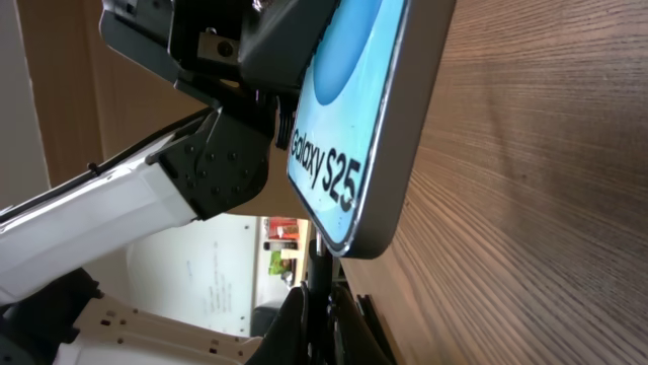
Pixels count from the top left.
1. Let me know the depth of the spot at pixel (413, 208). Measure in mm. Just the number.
386
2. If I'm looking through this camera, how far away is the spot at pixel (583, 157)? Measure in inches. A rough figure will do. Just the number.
7
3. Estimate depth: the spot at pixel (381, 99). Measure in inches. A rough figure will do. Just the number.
2
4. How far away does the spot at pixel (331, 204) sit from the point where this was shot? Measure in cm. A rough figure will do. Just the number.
6
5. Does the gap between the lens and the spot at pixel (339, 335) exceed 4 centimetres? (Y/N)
Y
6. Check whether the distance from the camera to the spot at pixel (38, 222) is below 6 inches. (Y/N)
N
